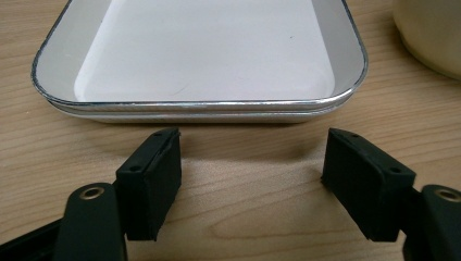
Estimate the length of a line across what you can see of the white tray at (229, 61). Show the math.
Physical size ≈ 15.2 cm
Edges: (34, 60), (366, 60)
Apparent size = 366 − 34 = 332 px
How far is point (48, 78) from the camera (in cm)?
11.1
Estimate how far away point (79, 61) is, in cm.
13.4
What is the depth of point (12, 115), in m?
0.122
